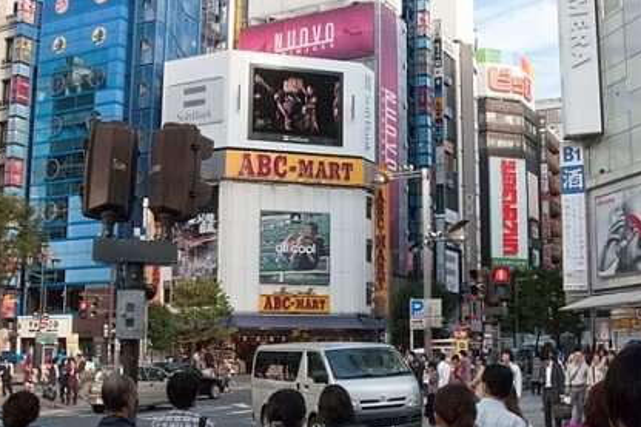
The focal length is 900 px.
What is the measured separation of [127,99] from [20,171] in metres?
11.1

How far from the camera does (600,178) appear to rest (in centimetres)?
3909

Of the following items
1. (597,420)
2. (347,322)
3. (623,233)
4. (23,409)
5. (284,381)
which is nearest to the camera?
(597,420)

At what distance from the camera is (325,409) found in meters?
5.43

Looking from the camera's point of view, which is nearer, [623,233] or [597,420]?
[597,420]

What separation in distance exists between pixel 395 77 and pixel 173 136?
68.0 m

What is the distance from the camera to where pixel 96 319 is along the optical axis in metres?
62.1

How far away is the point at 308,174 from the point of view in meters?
68.7

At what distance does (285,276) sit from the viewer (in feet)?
220

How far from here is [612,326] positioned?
3621 centimetres

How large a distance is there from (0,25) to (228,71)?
24.2 metres

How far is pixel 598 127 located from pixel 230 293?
33.4 m

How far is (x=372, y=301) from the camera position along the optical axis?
6938 cm

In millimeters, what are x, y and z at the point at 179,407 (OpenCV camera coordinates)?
(-874, 1209, 5651)

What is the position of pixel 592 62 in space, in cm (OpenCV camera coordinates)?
(1219, -678, 3978)

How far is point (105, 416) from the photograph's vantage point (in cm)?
530

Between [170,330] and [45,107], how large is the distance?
28.9 m

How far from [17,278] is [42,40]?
64.4ft

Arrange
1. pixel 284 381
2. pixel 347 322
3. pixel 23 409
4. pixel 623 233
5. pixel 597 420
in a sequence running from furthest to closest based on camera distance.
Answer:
1. pixel 347 322
2. pixel 623 233
3. pixel 284 381
4. pixel 23 409
5. pixel 597 420

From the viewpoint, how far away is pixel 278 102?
68.9 meters

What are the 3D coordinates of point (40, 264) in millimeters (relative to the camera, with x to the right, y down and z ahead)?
(-19243, 3532, 63604)

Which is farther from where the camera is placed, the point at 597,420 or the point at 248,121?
the point at 248,121

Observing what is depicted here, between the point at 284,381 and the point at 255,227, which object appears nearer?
the point at 284,381
